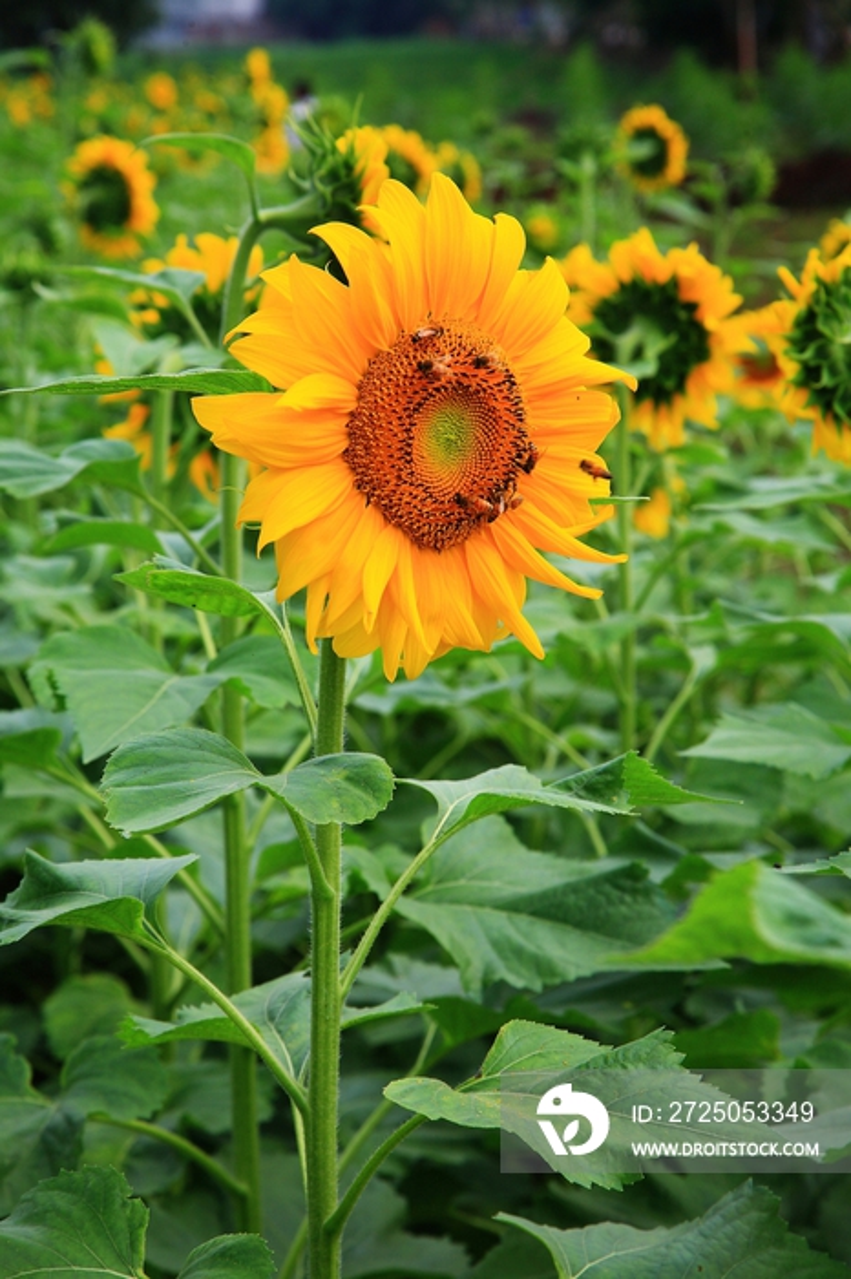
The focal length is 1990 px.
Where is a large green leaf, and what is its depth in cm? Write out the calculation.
Location: (554, 1066)
Edge pixels: (386, 1088), (718, 1095)
Span in pixels = sqrt((718 - 386)**2 + (1095 - 1088)**2) = 332 px
Actual span ~ 13.0 cm
Distance = focal length * actual span / span in pixels = 1990 * 13.0 / 332 = 77.9 cm
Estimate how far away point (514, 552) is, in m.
0.816
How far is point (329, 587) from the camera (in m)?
0.787
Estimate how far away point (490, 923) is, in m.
0.952
